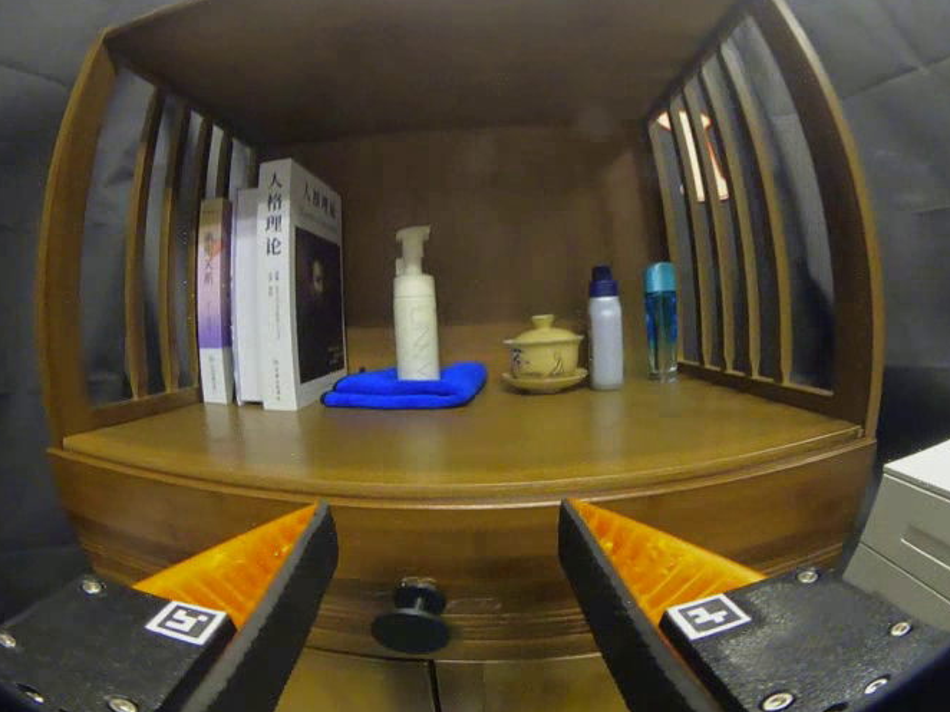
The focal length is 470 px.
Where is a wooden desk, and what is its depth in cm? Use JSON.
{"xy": [501, 438], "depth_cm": 29.8}
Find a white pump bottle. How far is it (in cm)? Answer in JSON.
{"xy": [415, 307], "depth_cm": 46.6}
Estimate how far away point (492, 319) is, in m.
0.57
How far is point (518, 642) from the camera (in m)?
0.19
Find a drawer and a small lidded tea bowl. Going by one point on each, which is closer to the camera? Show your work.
Drawer: pixel (457, 557), depth ≈ 20.1 cm
Small lidded tea bowl: pixel (543, 355), depth ≈ 44.4 cm
Compare the depths: 20.1 < 44.4
Closer to the camera: drawer
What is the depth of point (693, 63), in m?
0.35
